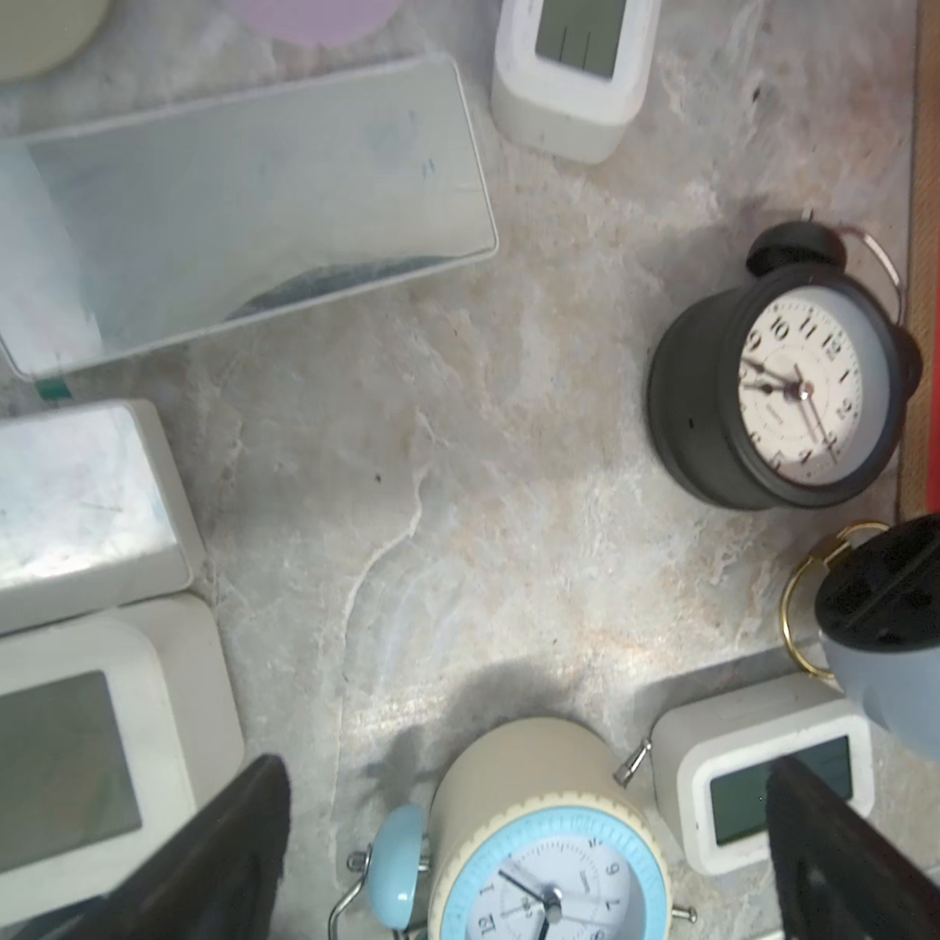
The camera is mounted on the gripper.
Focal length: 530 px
Q1. From this camera angle, which side of the black twin-bell alarm clock at (764,391) should you avoid searching to find the pale-blue dial: left or right?
A1. right

Q2. A tool is carried from the small white digital clock at (569,73) straight over to the black twin-bell alarm clock at (764,391). Does it head left or right in the picture?
A2. right

